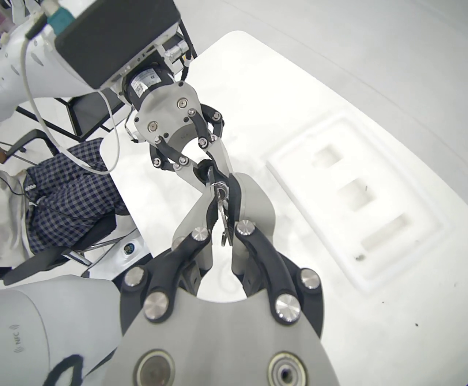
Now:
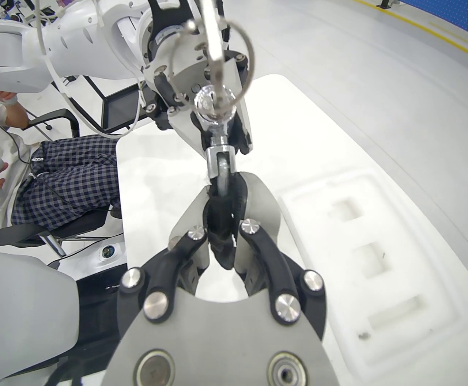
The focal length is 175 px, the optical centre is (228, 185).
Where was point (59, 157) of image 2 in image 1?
[49, 179]
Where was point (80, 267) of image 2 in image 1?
[109, 268]
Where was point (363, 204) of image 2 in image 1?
[342, 147]
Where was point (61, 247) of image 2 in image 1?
[85, 258]
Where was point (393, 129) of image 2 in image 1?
[368, 57]
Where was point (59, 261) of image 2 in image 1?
[88, 270]
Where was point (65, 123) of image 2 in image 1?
[40, 143]
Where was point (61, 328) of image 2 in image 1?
[115, 320]
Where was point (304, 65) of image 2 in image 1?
[263, 6]
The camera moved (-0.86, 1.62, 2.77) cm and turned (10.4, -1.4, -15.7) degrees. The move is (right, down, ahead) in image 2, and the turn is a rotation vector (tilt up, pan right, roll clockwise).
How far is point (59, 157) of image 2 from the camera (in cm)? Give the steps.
Match in image 1: (49, 179)
Lens distortion: too large to triangulate
Estimated depth ≈ 61.2 cm
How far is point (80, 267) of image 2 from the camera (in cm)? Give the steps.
Match in image 1: (109, 268)
Lens distortion: too large to triangulate
Estimated depth ≈ 64.0 cm
